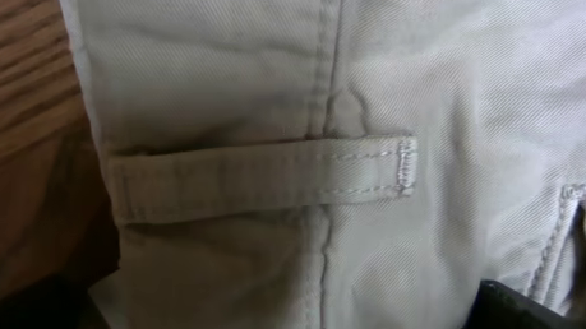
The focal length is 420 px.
Can you see if the cloth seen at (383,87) is left of the fingertips? True or false? -> false
How far to go forward till I'm level with the cloth? (in cm) -> 2.1 cm
To center the gripper's aim on the cloth, which vertical direction in the camera picture? -> up
